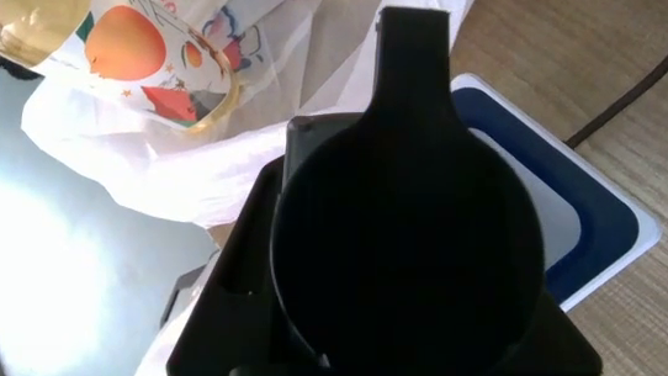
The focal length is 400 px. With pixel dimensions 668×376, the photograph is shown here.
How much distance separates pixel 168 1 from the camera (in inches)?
12.32

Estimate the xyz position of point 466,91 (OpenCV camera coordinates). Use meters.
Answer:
(0.064, -0.047, 0.197)

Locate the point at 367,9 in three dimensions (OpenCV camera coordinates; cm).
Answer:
(2.3, -12.4, 27.9)

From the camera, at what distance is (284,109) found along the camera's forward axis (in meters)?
0.29

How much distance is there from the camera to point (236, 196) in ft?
0.83

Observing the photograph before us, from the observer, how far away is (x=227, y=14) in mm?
319

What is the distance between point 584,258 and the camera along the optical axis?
14.8 cm

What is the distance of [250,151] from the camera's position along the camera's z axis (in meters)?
0.22

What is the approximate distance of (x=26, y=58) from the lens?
19.5 cm

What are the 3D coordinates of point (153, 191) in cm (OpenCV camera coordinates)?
(-10.6, 0.2, 23.0)

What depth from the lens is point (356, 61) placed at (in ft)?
0.87

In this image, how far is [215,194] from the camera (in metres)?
0.24
